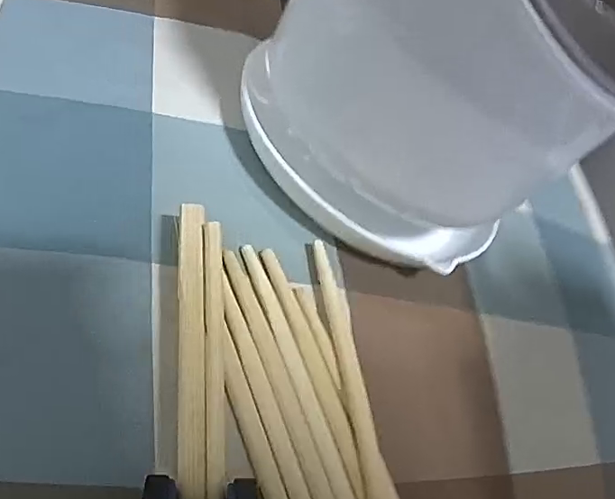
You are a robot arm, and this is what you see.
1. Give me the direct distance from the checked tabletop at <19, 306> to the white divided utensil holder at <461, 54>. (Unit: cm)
12.5 cm
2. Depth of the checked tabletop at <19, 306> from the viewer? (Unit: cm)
12.6 cm
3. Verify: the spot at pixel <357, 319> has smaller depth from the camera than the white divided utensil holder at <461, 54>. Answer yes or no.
no
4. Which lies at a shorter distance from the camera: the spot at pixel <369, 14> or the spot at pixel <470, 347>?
the spot at pixel <369, 14>
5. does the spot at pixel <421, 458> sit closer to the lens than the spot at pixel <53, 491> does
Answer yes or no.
no
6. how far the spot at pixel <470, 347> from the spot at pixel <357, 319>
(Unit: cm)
5.1 cm
